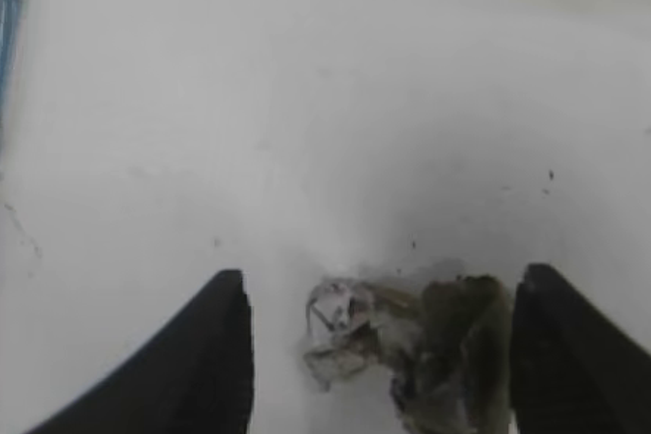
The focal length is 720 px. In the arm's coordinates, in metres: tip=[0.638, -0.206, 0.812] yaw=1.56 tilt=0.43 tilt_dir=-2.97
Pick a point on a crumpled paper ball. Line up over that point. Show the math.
Crumpled paper ball: at (419, 378)
Going straight down, the gripper lands at: (386, 260)
Offset right in the picture: about 0.007 m
Offset up in the picture: about -0.014 m
Picture right, in the arm's axes = (cos(yaw), sin(yaw)) = (cos(1.56), sin(1.56)) = (0.011, 1.000)
Picture up, in the arm's axes = (-sin(yaw), cos(yaw)) = (-1.000, 0.011)
Move = offset right * picture right + offset up * picture up = 0.007 * (0.011, 1.000) + (-0.014) * (-1.000, 0.011) = (0.014, 0.007) m
Goal = tip + move = (0.638, -0.206) + (0.014, 0.007) = (0.652, -0.199) m
Distance to move = sqrt(0.014^2 + 0.007^2) = 0.016 m
Lined up already (within 0.02 m)? 0.016 < 0.02, so yes
